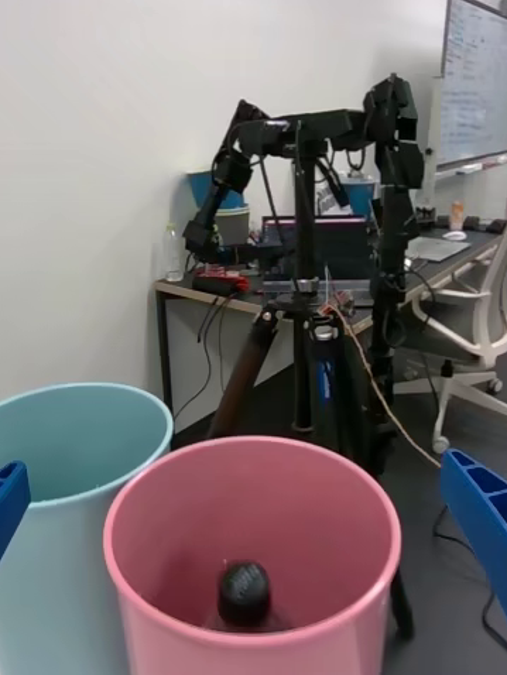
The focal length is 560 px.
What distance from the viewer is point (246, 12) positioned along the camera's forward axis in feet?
6.873

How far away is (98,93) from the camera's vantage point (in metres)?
1.661

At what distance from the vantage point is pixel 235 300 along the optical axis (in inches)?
69.18

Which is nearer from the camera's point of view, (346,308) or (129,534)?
(129,534)

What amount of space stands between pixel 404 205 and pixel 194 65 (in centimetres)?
148.7

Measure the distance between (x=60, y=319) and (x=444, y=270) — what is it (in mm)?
1354

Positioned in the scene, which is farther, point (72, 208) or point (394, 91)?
point (72, 208)

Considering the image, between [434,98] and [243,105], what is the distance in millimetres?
2428

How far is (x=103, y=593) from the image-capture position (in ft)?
1.214

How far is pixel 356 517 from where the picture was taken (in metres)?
0.353

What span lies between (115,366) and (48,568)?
163.7 centimetres

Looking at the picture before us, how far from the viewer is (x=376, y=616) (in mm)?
276

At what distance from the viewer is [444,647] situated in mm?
1396

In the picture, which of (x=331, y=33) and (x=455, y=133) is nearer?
(x=331, y=33)

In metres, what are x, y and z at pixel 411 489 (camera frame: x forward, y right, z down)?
(1.964, 0.547, 0.525)

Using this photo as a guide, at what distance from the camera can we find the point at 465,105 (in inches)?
126.22

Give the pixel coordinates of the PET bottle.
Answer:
(245, 596)

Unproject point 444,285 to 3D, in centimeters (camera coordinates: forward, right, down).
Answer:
(252.4, 85.7, -23.5)
